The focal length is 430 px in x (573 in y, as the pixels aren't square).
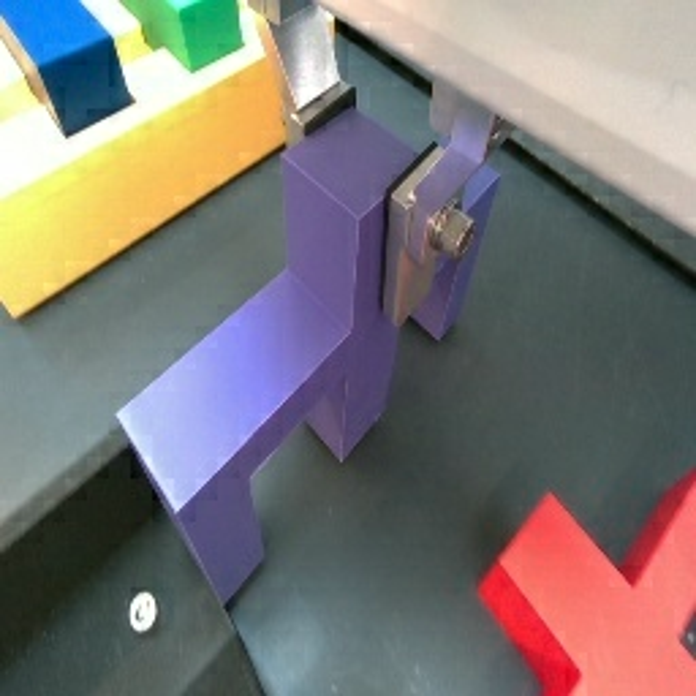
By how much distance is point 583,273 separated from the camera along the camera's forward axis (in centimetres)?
24.9

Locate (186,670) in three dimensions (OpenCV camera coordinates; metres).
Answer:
(-0.055, 0.087, 0.150)

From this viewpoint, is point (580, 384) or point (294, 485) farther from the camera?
point (580, 384)

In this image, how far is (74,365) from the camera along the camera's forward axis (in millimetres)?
216

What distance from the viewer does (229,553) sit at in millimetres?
142

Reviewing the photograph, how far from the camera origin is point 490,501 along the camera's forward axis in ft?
0.609

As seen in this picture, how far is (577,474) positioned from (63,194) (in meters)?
0.269

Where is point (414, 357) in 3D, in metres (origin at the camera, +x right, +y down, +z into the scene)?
(0.039, 0.004, 0.220)

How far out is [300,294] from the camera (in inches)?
5.61

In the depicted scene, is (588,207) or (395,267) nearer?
(395,267)

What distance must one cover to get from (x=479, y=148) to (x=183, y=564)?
0.153 metres

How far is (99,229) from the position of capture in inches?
9.23

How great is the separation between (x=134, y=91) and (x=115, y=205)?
5.0 cm

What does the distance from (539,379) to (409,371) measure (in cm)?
6.6

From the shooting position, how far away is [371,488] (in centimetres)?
18.8

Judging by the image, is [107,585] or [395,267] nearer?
[395,267]

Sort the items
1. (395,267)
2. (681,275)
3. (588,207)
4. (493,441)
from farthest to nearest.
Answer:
(588,207) → (681,275) → (493,441) → (395,267)

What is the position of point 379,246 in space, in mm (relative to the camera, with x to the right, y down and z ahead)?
(11, -22, 123)

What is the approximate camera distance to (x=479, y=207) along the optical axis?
0.581 ft

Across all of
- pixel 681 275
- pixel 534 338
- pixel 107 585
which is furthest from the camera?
pixel 681 275

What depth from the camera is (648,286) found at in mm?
245

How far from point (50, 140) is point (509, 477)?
0.844ft

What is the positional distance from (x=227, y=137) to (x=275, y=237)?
2.25 inches
